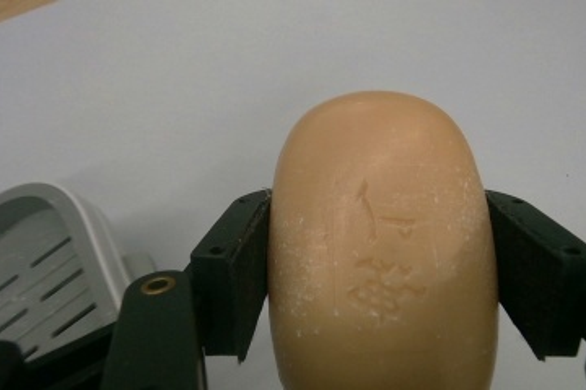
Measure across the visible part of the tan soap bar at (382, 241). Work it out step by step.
Actual size ≈ 5.0 cm
Edge pixels: (271, 241), (492, 241)
Size in pixels = 492 - 271 = 221 px
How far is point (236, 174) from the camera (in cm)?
20.5
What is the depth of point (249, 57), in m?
0.247
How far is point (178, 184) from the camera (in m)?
0.201
